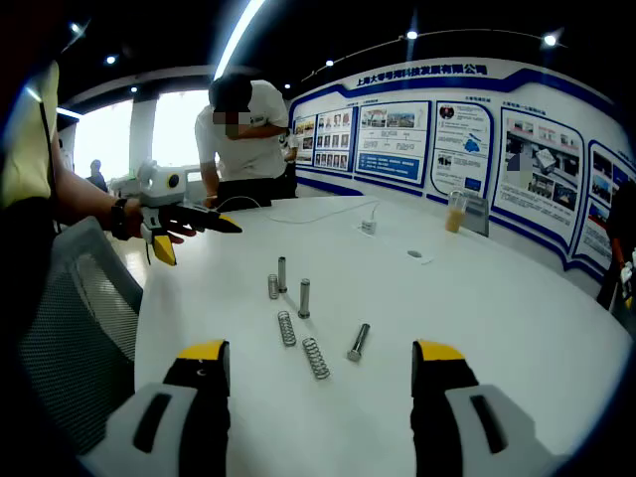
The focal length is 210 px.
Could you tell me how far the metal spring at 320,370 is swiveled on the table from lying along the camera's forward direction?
about 21 deg
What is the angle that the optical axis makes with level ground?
about 21 deg
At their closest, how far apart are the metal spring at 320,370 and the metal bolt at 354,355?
about 1 in
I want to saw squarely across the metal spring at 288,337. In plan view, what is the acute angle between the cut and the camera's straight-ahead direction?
about 73 deg
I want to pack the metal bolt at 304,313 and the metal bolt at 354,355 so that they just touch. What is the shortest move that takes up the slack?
about 3 in
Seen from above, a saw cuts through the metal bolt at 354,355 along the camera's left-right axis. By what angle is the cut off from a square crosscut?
about 27 deg
